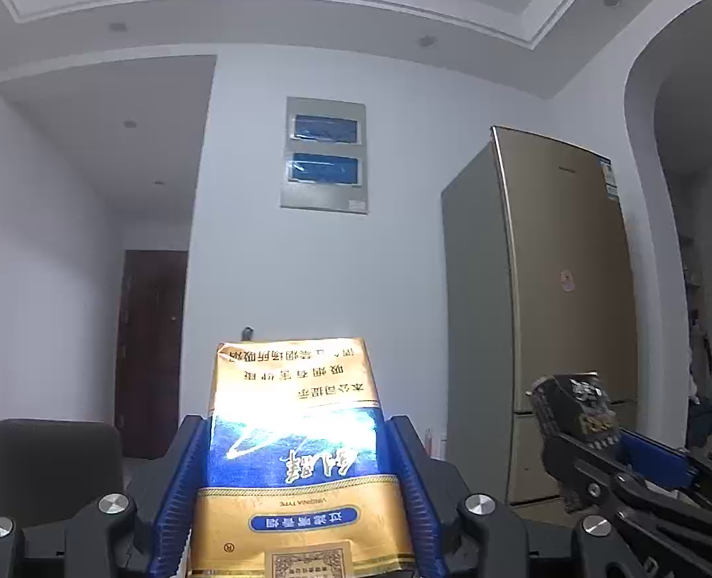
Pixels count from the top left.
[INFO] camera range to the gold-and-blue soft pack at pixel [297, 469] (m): 0.09
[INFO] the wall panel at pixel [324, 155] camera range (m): 1.54
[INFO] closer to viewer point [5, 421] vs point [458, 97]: point [5, 421]
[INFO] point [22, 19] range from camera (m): 1.06
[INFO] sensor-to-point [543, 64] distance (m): 1.66
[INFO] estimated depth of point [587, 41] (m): 1.42
